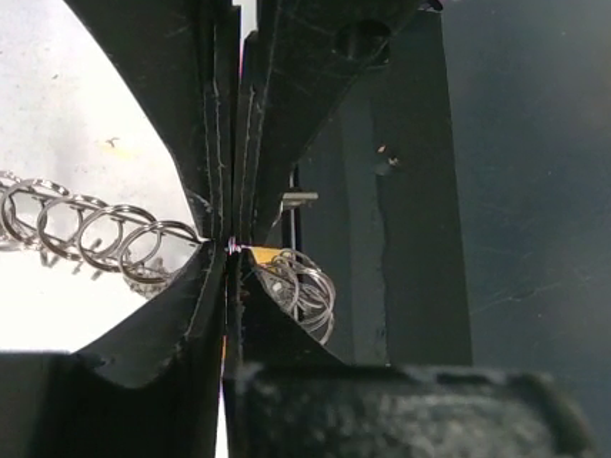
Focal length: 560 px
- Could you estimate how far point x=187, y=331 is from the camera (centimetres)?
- 8.8 cm from the camera.
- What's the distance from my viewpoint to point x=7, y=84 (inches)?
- It's about 14.2 in away.
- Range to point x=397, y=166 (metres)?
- Estimated at 0.447 m.
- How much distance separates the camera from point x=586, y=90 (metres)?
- 0.521 m from the camera.
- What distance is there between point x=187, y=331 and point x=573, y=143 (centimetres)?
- Just about 49.7 cm.
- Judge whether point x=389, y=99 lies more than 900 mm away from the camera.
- nope
